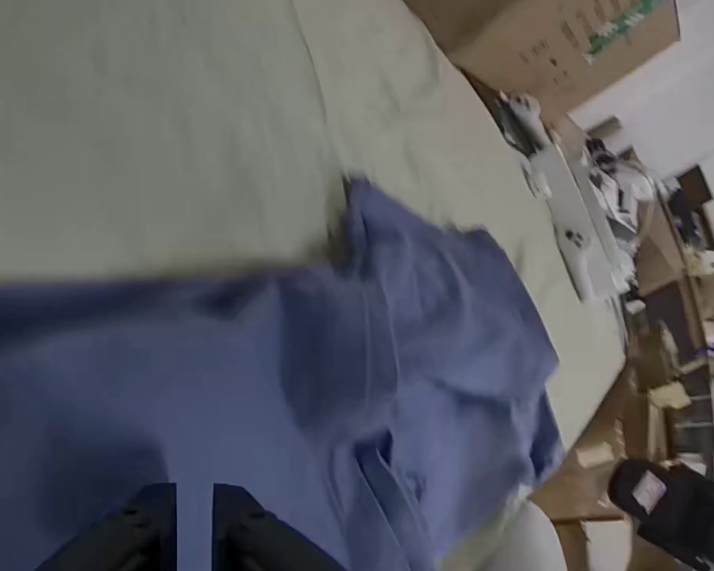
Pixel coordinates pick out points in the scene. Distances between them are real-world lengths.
**dist the spot at (395,14) to the spot at (365,170)?**
38.9 centimeters.

**Which sits in front relative to the camera, the spot at (365,170) or the spot at (316,172)?**
The spot at (316,172).

**Determine whether the spot at (25,50) is positioned farther from the camera than the spot at (320,214). Write 1 for yes and 0 for no.**
0

**Which of the spot at (274,100) and the spot at (53,172) is the camera farther from?**
The spot at (274,100).

